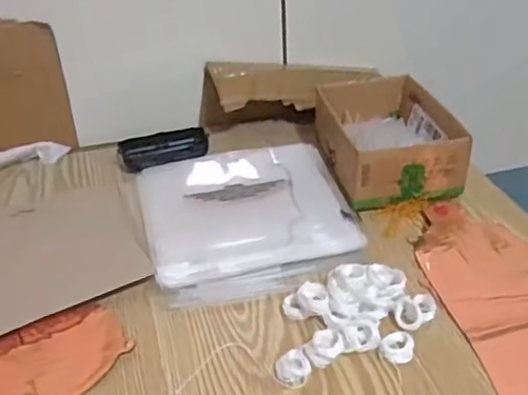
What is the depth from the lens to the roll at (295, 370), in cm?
49.1
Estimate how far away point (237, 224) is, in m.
0.67
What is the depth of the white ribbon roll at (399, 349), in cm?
49.7
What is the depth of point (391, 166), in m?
0.69
